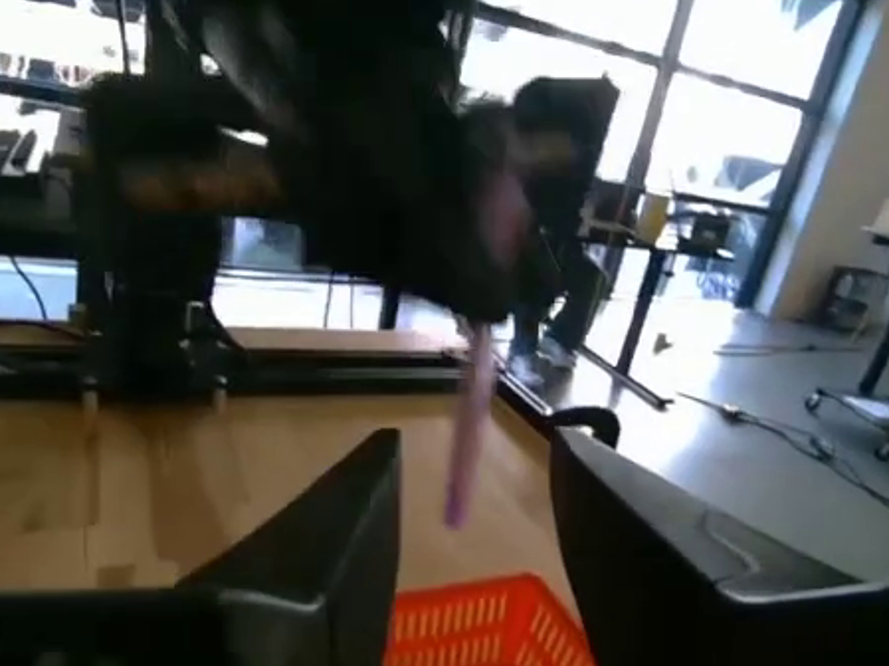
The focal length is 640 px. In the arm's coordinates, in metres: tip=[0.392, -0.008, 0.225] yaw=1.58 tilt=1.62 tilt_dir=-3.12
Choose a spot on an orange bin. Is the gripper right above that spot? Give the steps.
Orange bin: at (493, 641)
Going straight down, the gripper lands: below the picture
Error right in the picture ≈ 0.066 m
Error up in the picture ≈ 0.194 m
Picture right, in the arm's axes = (cos(yaw), sin(yaw)) = (cos(1.58), sin(1.58)) = (-0.009, 1.000)
Picture up, in the arm's axes = (-sin(yaw), cos(yaw)) = (-1.000, -0.009)
Move = error right · picture right + error up · picture up = 0.066 · (-0.009, 1.000) + 0.194 · (-1.000, -0.009) = (-0.195, 0.064) m
New position = tip + move = (0.392, -0.008) + (-0.195, 0.064) = (0.197, 0.056) m
Distance to move = √((-0.195)² + 0.064²) = 0.205 m
Lined up (within 0.02 m)? 0.205 ≥ 0.02, so no
